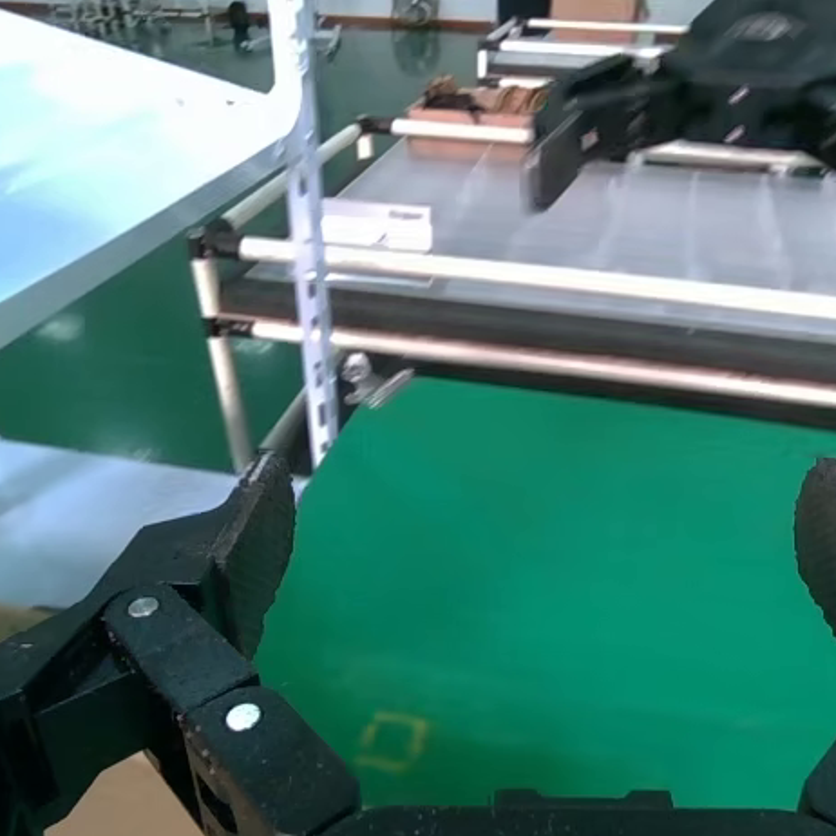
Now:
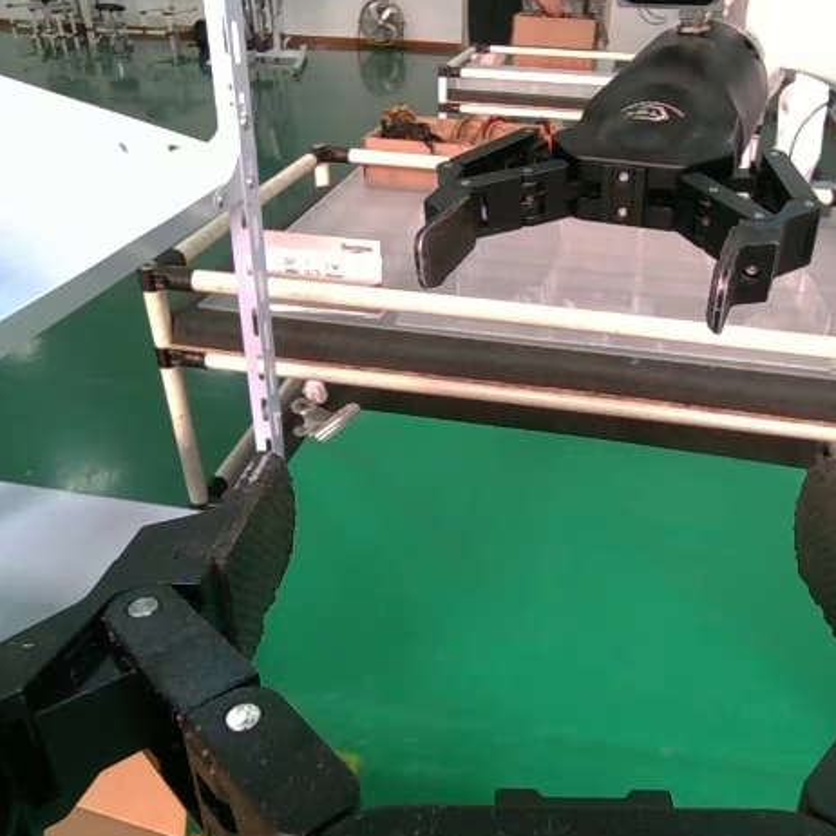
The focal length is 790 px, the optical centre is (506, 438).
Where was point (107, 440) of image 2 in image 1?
[151, 415]
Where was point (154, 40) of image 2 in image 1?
[189, 23]
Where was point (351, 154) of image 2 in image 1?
[395, 125]
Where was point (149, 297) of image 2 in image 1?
[197, 265]
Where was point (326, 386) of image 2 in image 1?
[371, 358]
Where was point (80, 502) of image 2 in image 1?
[131, 469]
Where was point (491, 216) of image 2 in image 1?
[597, 140]
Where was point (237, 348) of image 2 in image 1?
[287, 315]
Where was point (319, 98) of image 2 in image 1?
[353, 78]
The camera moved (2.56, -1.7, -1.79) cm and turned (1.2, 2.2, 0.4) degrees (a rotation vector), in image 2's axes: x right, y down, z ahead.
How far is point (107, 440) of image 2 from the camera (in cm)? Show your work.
Same point in image 1: (151, 415)
Lens distortion: small
Without the rotation = (151, 415) rotated by (-1.2, -2.2, -0.4) degrees = (114, 434)
Parallax in x = 114 - 107 = 7 px, too small to triangulate
Depth by eye ~ 211.3 cm
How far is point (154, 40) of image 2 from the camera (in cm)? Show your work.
Same point in image 1: (189, 23)
Lens distortion: small
Without the rotation = (189, 23) rotated by (-1.2, -2.2, -0.4) degrees = (154, 40)
Parallax in x = 154 - 154 = 0 px, too small to triangulate
Depth by eye ~ 537.4 cm
